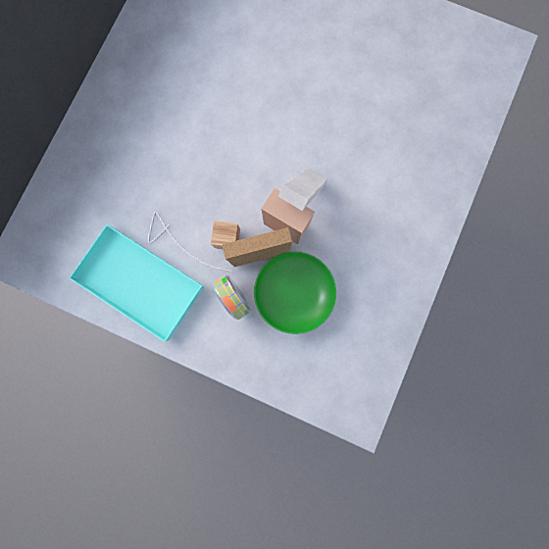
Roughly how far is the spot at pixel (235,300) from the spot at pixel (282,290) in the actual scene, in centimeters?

11.8 centimeters.

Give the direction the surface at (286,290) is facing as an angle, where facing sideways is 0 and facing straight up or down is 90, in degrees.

90°.

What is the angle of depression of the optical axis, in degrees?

84°.

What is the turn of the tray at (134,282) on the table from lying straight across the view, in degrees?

33°.

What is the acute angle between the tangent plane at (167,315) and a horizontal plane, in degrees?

0°.

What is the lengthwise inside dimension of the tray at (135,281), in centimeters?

22.5 centimeters.

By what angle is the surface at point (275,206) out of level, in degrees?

0°.

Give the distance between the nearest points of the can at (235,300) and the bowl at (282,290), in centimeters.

1.0 centimeters.

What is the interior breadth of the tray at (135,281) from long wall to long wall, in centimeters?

12.4 centimeters.

